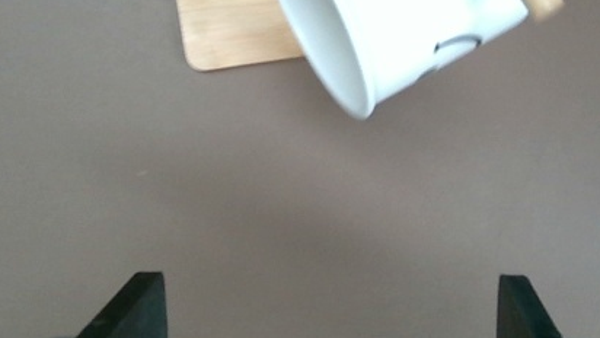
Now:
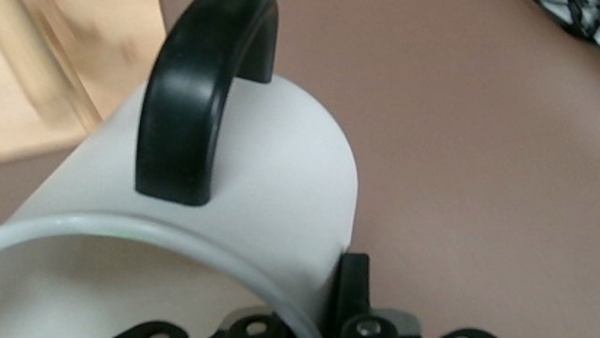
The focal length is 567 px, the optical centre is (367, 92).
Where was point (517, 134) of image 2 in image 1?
out of view
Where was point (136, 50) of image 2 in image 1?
out of view
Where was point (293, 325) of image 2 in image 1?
on the gripper
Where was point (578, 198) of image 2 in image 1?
out of view
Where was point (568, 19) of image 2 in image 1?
out of view
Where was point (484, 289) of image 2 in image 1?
out of view
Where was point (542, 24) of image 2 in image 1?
out of view
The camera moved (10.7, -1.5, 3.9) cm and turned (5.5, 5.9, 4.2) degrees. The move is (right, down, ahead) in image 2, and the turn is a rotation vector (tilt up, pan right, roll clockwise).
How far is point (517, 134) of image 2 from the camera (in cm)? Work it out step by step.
In image 1: out of view, so can't triangulate
Depth ≈ 57.8 cm
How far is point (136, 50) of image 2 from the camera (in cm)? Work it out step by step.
In image 1: out of view, so can't triangulate
Depth ≈ 44.4 cm
